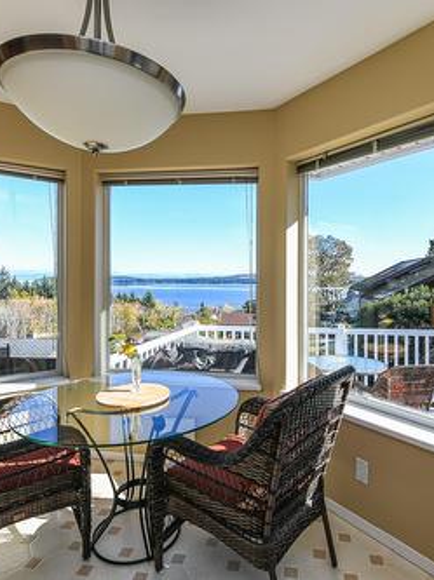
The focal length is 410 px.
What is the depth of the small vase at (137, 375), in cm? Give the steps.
Edge pixels: (136, 356), (136, 391)
Actual size: about 19.6 cm
Size in the image = 391 - 356 = 35 px
Distance from the camera = focal length * actual size / size in the image = 410 * 19.6 / 35 = 229.6 cm
